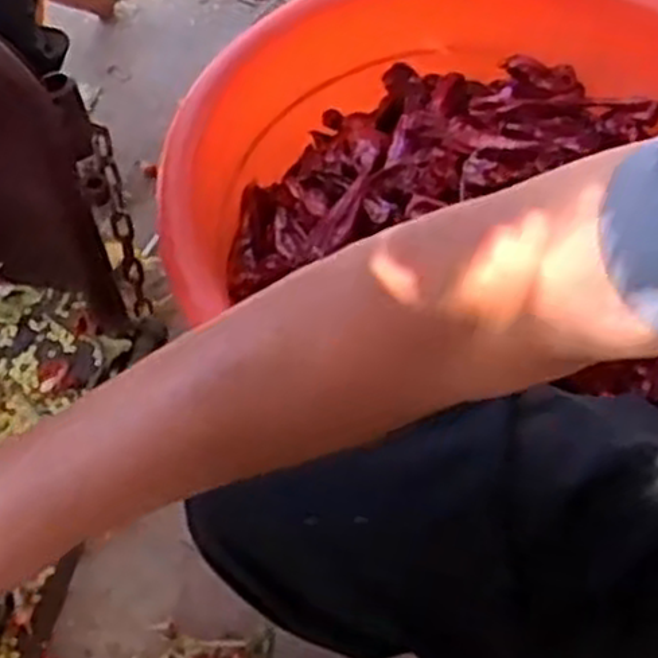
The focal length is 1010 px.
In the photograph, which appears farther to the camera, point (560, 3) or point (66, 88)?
point (560, 3)

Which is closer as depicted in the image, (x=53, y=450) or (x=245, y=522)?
(x=53, y=450)

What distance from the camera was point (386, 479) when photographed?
494 mm

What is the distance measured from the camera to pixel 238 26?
1.285m

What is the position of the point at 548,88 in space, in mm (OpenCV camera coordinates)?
(224, -247, 1021)

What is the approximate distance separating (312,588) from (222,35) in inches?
36.53

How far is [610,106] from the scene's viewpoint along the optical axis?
3.363 ft

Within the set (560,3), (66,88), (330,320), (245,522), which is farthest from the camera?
(560,3)

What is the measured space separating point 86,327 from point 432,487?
0.206m

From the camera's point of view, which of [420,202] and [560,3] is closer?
[420,202]

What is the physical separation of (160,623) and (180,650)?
32 millimetres

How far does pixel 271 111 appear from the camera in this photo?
101.6 centimetres

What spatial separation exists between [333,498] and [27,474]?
0.156 meters

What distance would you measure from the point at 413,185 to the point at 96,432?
56.4 cm

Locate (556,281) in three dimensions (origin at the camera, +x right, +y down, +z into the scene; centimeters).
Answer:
(7.4, -1.6, 33.6)

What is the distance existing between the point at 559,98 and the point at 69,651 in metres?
0.686

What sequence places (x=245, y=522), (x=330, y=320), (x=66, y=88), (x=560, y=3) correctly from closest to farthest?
(x=330, y=320) < (x=66, y=88) < (x=245, y=522) < (x=560, y=3)

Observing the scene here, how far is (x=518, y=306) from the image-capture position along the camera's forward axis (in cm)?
35.4

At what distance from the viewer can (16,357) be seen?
549mm

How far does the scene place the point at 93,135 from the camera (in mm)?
456

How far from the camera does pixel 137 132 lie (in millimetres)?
1226

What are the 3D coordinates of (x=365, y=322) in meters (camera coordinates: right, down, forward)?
(0.013, -0.003, 0.374)

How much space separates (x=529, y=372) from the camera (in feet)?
1.257
